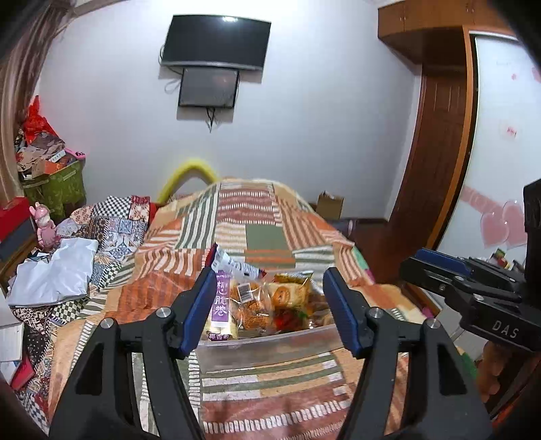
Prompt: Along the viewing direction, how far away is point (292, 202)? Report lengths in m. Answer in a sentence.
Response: The depth is 0.82 meters.

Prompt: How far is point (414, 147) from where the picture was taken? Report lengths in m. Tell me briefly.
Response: 1.77 meters, roughly.

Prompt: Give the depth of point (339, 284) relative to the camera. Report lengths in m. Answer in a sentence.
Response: Point (339, 284) sits about 0.10 meters away.

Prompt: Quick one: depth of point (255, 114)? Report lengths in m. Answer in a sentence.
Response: That's 1.40 meters.

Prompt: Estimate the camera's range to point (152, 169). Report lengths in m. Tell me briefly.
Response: Looks like 1.37 meters.

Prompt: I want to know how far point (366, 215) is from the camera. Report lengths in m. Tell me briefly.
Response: About 2.20 meters from the camera.

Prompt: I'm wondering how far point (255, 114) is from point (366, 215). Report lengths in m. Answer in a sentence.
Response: My estimate is 1.62 meters.

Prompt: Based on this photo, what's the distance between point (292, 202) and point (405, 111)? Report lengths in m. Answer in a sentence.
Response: I'd say 1.97 meters.

